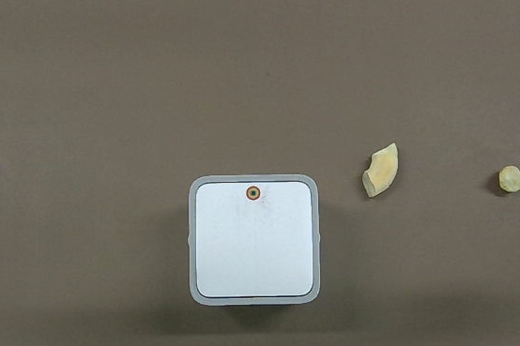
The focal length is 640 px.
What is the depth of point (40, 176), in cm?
86.7
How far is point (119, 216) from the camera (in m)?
0.854
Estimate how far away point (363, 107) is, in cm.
87.5
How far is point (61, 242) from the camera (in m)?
0.853
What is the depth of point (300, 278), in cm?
72.6
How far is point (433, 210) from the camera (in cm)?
85.3
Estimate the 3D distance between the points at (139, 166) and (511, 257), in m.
0.509
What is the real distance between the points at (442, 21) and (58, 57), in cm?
53.1
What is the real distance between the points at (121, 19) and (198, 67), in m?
0.126
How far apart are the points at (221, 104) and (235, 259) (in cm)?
25.0
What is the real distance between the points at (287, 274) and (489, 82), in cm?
40.4
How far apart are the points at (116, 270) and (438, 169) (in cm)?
45.1
